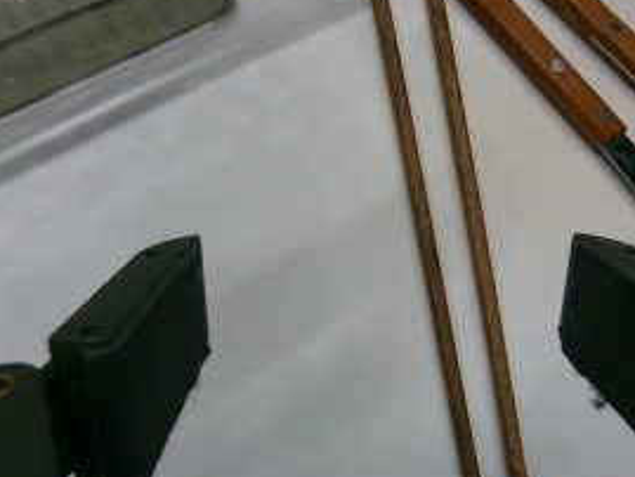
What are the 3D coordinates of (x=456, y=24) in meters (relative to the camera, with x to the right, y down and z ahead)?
(0.060, -0.092, 0.215)

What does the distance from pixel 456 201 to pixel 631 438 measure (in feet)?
0.320

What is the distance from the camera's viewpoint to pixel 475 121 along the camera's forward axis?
0.200 metres

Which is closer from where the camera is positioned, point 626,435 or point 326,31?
point 626,435

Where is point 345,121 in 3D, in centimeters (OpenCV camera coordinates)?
(1.1, -4.5, 19.8)

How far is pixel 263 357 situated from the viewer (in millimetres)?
167

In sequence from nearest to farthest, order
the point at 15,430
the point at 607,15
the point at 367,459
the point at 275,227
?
the point at 15,430, the point at 367,459, the point at 275,227, the point at 607,15

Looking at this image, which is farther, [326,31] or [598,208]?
[326,31]

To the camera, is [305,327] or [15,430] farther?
[305,327]

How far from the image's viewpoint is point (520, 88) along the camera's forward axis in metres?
0.206

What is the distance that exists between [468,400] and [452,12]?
0.160m

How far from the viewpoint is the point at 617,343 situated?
0.269 ft

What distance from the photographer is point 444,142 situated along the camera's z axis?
196mm

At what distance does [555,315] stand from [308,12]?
155mm

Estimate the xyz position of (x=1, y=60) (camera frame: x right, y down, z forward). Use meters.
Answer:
(-0.102, -0.058, 0.169)

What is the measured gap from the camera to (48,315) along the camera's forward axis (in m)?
0.169

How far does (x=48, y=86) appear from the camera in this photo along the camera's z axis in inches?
7.41

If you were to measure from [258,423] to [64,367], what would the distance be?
0.338 feet

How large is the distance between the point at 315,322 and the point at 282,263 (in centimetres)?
2.3

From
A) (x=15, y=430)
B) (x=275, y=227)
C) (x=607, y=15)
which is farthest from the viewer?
(x=607, y=15)

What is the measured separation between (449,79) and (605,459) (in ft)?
0.483

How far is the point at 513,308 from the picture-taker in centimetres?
17.5

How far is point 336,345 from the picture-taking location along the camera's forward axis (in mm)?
169
